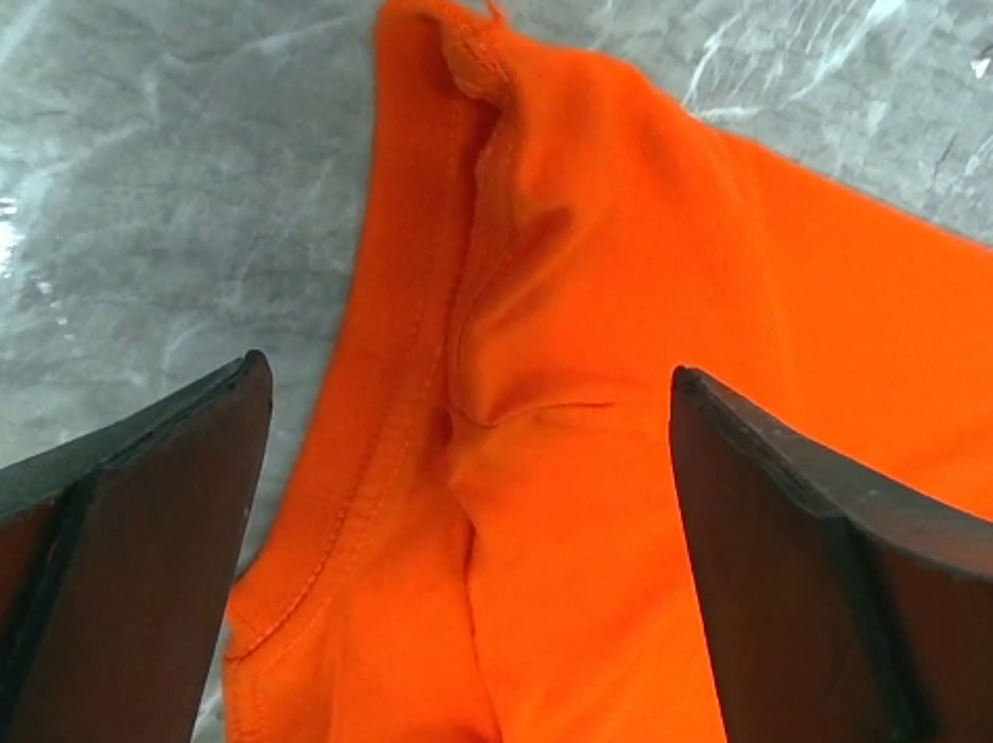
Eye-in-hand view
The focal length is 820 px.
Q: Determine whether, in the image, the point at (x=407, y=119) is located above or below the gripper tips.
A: Above
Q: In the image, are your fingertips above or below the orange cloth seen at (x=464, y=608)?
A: Above
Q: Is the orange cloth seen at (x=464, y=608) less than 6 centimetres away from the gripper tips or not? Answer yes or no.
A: No
